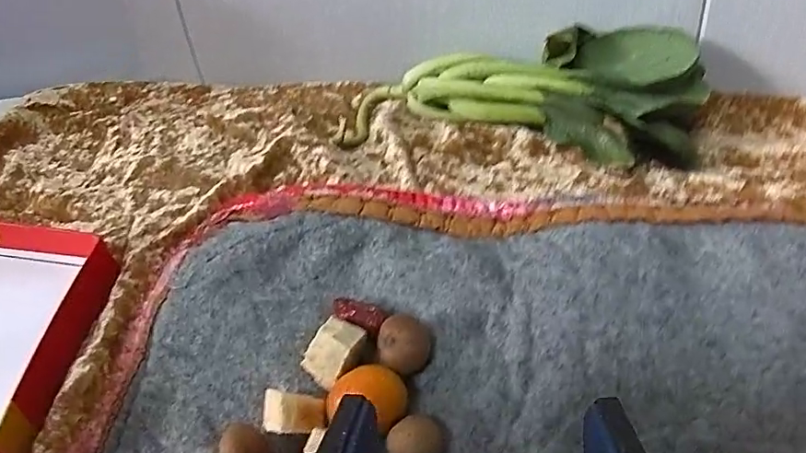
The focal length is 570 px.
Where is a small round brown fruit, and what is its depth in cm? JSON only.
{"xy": [406, 343], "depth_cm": 23.8}
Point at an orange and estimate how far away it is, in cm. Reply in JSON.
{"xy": [370, 380], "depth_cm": 22.5}
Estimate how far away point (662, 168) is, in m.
0.33
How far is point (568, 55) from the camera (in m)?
0.34
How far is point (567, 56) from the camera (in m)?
0.34
